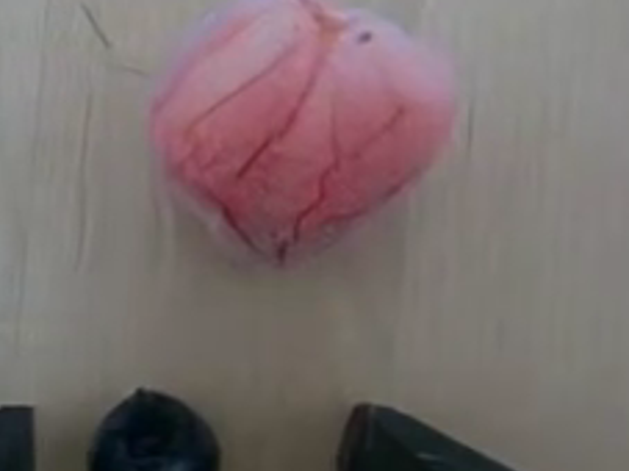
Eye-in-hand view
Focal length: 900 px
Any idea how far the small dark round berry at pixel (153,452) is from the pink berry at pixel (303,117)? 42mm.
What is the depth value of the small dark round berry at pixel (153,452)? 101mm.
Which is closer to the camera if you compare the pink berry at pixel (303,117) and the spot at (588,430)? The pink berry at pixel (303,117).
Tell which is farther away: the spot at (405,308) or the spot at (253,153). The spot at (405,308).
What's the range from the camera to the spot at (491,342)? 113mm.
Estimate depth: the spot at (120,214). 109mm.
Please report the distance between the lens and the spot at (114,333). 107mm.
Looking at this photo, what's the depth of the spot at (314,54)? 91mm.
